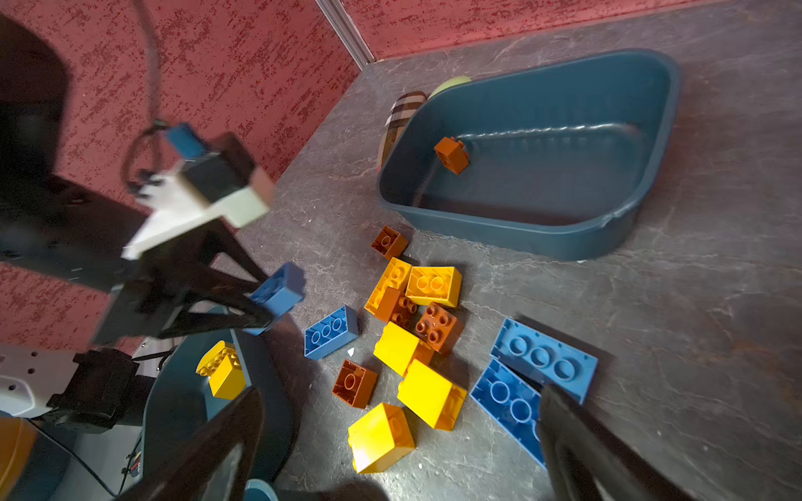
Which side of the blue brick at 280,293, right or left as the camera sees it, would you poke so that it slides farther from the blue lego at 530,352?
right
Want the blue brick at 280,293 farther from the image centre? Push it from which side, left or right?
right
